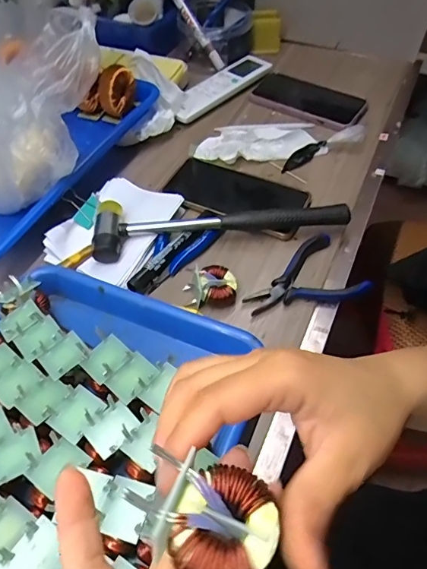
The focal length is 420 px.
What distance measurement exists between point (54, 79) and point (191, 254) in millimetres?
203

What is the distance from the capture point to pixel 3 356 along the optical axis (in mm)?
342

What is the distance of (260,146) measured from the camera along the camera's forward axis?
550 millimetres

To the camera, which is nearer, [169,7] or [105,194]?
[105,194]

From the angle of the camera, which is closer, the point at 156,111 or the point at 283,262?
the point at 283,262

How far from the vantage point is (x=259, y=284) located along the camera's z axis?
0.424m

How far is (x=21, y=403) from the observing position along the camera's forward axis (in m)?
0.316

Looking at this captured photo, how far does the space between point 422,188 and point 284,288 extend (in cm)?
121.2

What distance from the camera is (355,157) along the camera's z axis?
0.541 metres

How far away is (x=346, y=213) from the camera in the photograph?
1.434ft

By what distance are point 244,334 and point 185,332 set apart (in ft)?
0.181

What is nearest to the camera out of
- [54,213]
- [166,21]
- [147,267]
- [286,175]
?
[147,267]

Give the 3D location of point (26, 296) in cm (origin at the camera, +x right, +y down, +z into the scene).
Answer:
(-16.8, 1.1, 37.9)

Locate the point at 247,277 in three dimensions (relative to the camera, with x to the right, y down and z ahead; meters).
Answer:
(0.034, -0.007, 0.430)

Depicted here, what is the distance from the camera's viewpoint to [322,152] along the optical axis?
1.778 ft

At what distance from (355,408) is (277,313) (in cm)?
22.9

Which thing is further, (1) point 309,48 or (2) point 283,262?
(1) point 309,48

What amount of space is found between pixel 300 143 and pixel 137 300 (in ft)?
1.035

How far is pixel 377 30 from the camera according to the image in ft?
2.839

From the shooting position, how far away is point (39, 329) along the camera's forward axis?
35.6cm

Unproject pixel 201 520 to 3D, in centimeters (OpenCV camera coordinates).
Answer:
(-0.4, 8.3, 14.8)

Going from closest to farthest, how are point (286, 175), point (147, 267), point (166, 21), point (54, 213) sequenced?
point (147, 267)
point (54, 213)
point (286, 175)
point (166, 21)

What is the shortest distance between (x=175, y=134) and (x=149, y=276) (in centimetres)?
25.5
